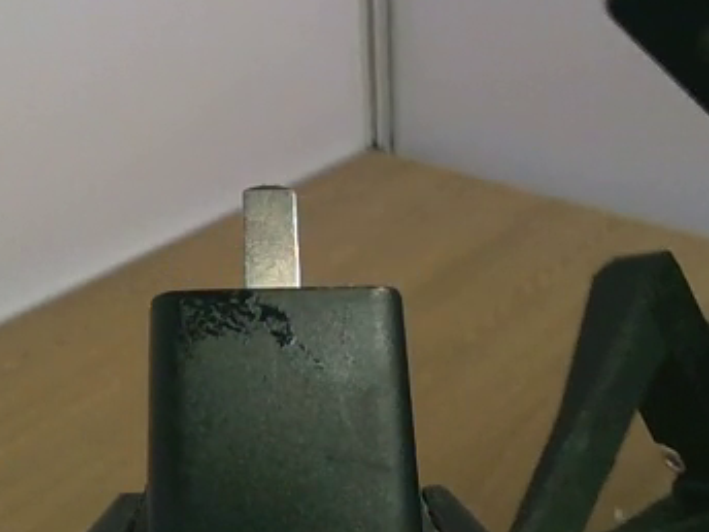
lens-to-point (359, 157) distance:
0.89 m
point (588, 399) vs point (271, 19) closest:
Point (588, 399)
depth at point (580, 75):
0.77 m
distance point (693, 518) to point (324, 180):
0.69 m
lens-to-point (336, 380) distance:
0.08 m
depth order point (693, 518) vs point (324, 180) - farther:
Point (324, 180)
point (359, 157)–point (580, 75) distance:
0.25 m
